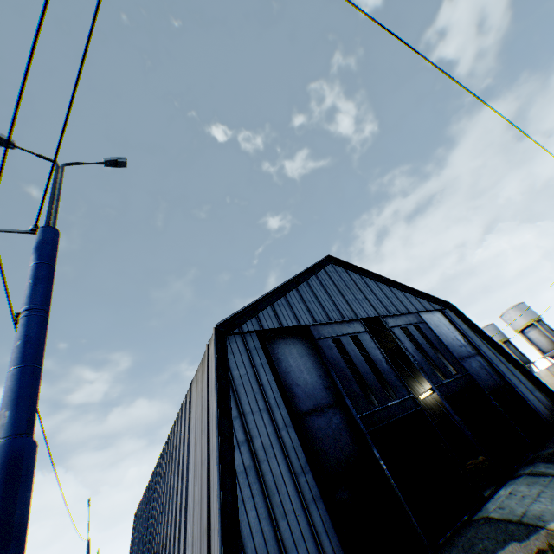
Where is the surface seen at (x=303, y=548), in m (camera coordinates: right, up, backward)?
(0.87, -8.92, -9.10)

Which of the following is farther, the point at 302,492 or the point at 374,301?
the point at 374,301

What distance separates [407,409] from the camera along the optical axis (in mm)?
14898

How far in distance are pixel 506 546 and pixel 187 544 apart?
11.9m

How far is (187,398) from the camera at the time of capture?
17484mm

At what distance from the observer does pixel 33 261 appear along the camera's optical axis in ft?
10.7

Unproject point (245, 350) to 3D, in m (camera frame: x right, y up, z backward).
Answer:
(-1.56, -3.62, -13.72)

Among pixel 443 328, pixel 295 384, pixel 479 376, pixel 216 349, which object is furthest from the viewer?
pixel 443 328

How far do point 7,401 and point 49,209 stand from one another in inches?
112

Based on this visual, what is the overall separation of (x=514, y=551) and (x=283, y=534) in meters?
7.32

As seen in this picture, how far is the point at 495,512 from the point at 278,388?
32.7 feet

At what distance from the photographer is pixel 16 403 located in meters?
2.25

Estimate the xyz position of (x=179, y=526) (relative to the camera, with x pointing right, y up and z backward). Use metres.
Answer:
(-4.68, -12.01, -13.32)

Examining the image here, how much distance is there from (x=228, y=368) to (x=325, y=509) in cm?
640

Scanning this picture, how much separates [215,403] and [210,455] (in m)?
1.94

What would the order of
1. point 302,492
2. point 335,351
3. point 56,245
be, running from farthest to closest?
point 335,351
point 302,492
point 56,245

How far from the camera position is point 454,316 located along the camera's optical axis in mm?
25203

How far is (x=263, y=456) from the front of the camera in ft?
34.8

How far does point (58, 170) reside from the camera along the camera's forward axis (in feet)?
15.4

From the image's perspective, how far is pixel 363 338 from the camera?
1766cm

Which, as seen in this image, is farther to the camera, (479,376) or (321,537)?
(479,376)

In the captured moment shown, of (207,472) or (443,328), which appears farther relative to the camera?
(443,328)

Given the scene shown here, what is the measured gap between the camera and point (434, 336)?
21.2m
